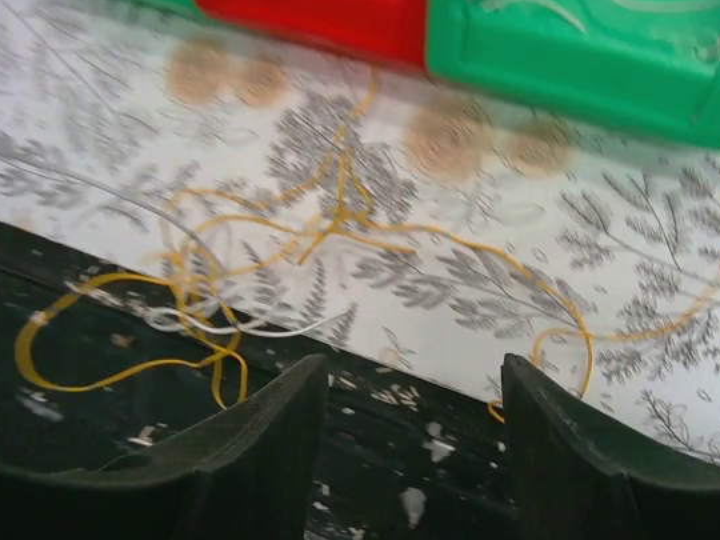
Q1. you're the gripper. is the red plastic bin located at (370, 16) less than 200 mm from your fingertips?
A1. yes

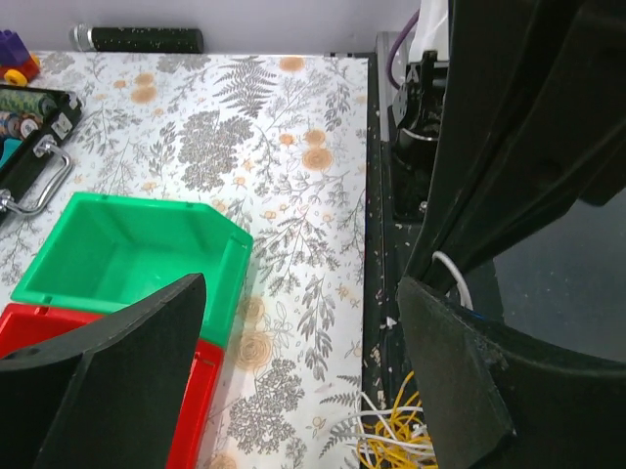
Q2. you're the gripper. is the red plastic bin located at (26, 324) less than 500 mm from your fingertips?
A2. yes

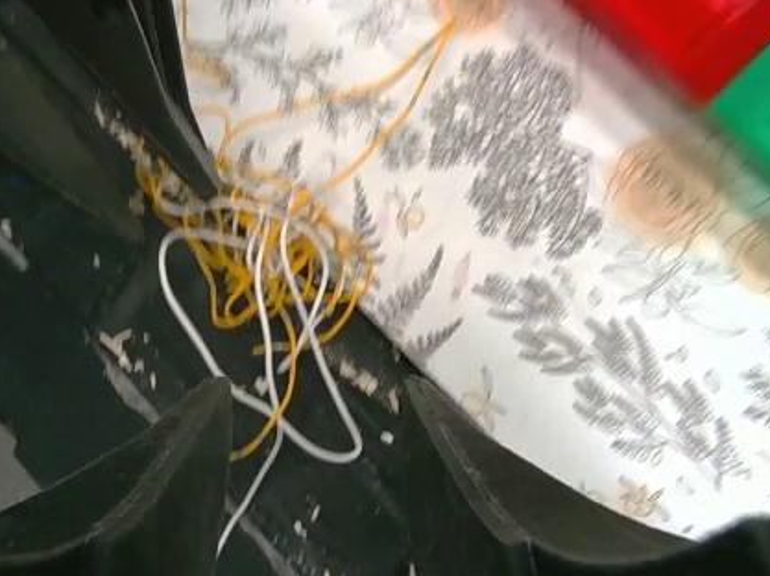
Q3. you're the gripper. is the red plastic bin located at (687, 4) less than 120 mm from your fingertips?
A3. no

